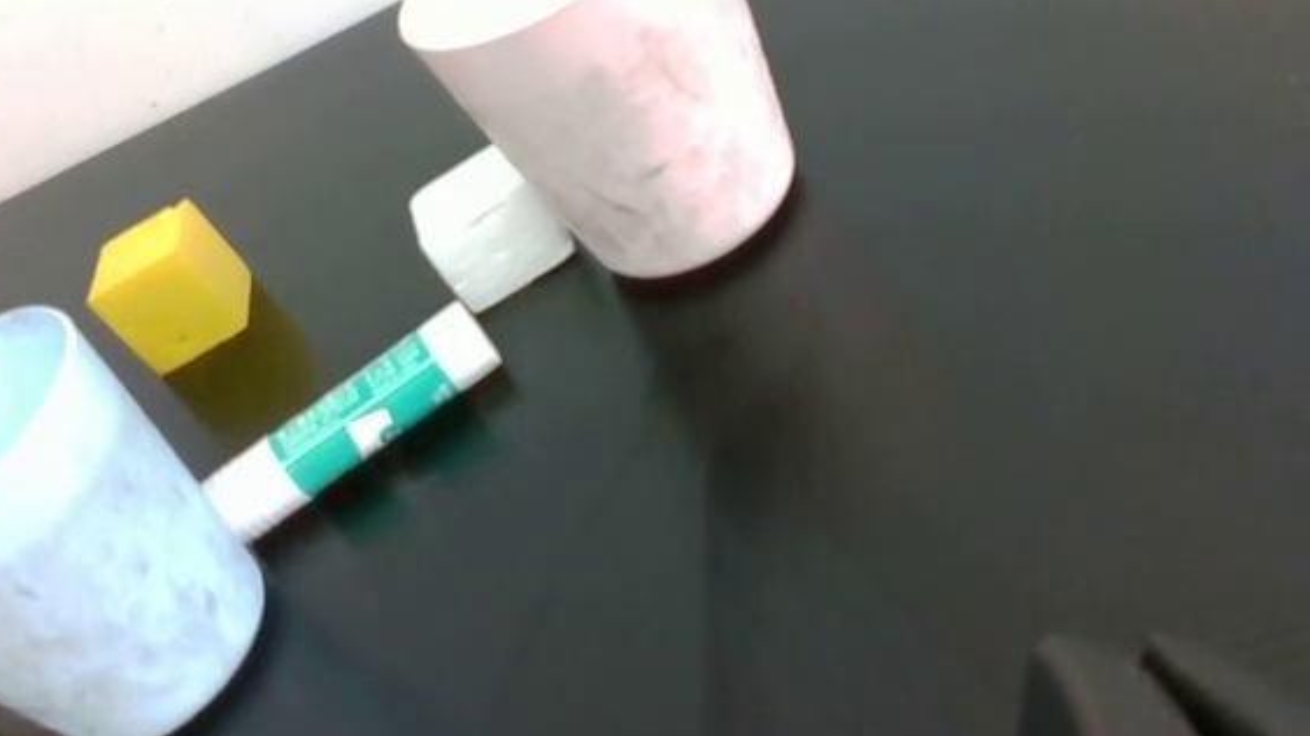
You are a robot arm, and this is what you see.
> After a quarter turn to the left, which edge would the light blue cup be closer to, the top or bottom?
bottom
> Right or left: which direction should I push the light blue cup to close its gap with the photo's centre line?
right
